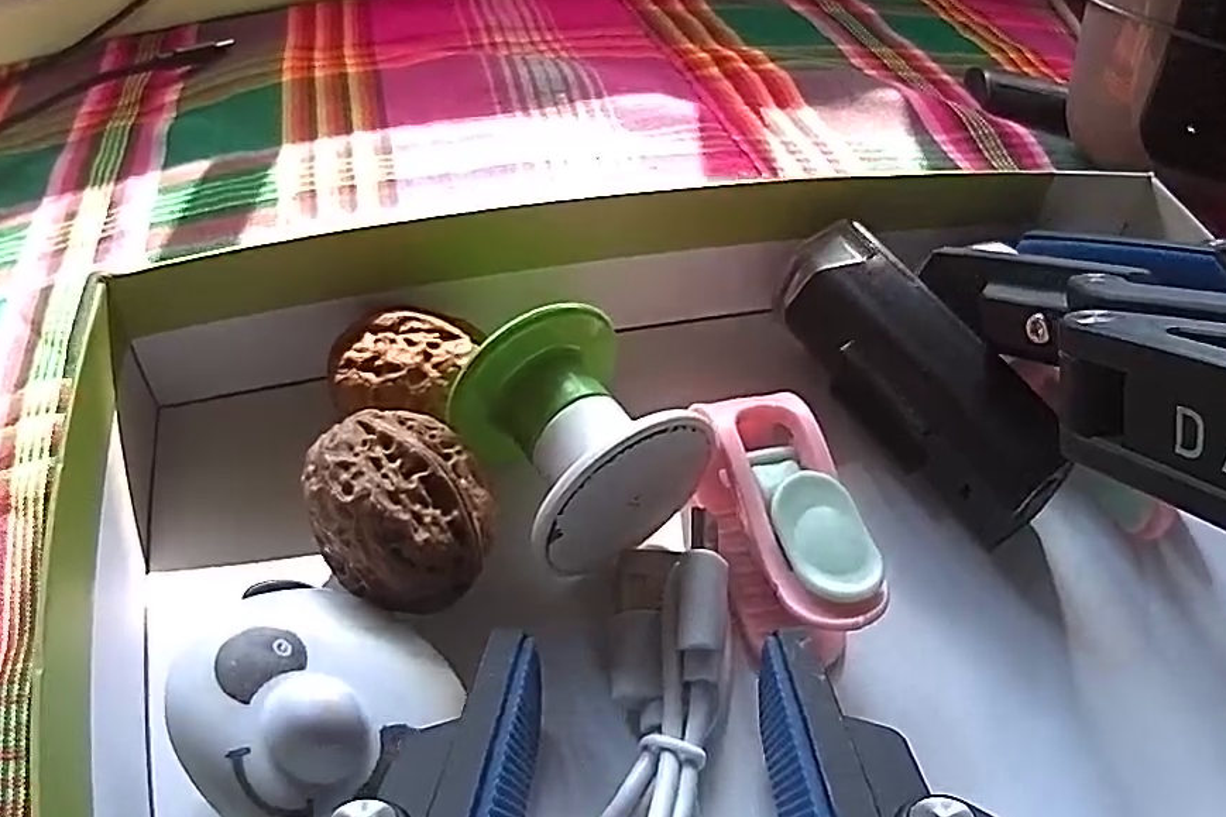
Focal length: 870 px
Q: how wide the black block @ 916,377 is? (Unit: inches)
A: Best guess: 1 in.
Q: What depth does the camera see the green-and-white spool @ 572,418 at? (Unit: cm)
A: Roughly 13 cm from the viewpoint.
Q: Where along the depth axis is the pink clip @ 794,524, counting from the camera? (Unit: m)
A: Approximately 0.13 m.
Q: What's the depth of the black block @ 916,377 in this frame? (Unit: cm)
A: It's about 15 cm away.
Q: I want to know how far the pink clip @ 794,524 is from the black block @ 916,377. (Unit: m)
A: roughly 0.04 m
